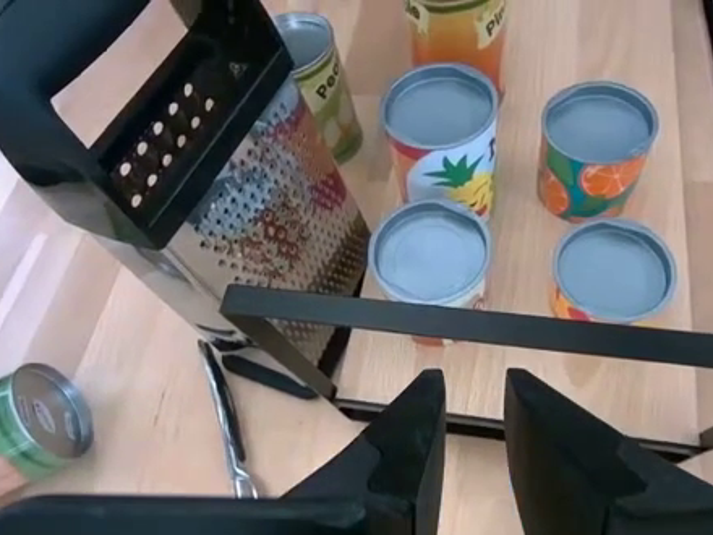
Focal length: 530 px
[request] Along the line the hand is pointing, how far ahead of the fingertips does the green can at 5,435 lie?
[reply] Approximately 15.3 centimeters
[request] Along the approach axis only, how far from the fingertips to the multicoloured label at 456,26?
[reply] Approximately 25.1 centimeters
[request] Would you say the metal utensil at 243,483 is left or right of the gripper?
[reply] Left
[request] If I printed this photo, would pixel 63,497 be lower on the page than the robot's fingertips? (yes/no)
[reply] Yes
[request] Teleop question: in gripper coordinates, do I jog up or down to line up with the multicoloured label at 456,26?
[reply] Up
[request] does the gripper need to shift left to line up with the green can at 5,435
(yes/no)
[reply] Yes
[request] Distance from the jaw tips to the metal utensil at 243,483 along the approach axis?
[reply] Approximately 16.3 centimeters
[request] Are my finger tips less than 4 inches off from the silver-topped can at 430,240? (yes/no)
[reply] No
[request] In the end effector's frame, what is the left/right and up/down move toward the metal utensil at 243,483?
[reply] Left: 12.0 centimeters / down: 15.9 centimeters
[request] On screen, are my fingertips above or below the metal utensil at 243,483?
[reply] Above
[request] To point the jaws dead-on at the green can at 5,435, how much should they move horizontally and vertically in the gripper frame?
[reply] Left: 24.7 centimeters / down: 11.8 centimeters
